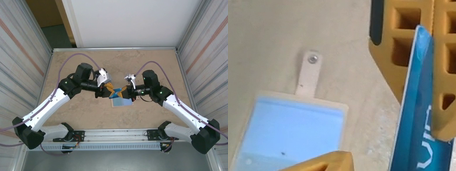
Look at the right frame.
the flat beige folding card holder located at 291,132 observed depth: 0.39 meters
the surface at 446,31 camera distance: 0.11 meters
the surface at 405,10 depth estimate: 0.12 meters
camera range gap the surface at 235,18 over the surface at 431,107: 0.34 meters
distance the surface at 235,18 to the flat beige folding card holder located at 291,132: 0.17 meters
